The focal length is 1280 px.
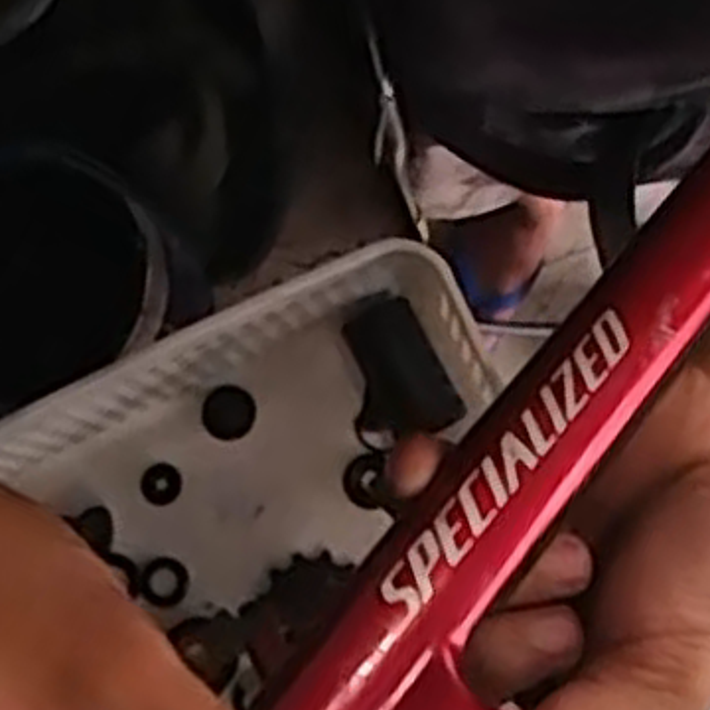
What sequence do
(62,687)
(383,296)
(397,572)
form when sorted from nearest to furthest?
(62,687), (397,572), (383,296)

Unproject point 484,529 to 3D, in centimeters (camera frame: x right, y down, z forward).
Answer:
(2.9, 3.8, 28.2)

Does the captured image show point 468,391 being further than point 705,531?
Yes

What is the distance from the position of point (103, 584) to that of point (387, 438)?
302mm

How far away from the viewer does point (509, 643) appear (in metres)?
0.304

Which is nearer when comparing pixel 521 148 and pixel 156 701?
pixel 156 701

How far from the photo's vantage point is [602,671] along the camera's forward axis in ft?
0.969

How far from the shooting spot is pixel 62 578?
24.4cm

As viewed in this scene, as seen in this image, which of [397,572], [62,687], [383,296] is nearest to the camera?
[62,687]

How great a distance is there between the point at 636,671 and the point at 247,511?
278mm

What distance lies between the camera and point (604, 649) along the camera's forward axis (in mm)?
302

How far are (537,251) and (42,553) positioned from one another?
3.910 ft

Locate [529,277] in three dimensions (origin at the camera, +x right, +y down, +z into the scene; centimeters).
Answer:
(19.4, -8.6, 140.3)

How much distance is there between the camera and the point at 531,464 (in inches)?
11.34

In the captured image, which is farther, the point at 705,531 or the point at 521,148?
the point at 521,148

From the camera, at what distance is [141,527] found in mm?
551

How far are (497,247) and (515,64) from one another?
0.910 meters

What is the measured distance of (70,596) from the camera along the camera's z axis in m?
0.243

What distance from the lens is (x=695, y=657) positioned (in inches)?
11.70

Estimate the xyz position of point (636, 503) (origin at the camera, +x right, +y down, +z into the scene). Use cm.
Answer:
(7.1, 3.8, 32.0)

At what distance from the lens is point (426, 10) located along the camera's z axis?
44.0 cm

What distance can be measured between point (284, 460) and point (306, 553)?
4.0 cm

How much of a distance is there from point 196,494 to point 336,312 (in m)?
0.098
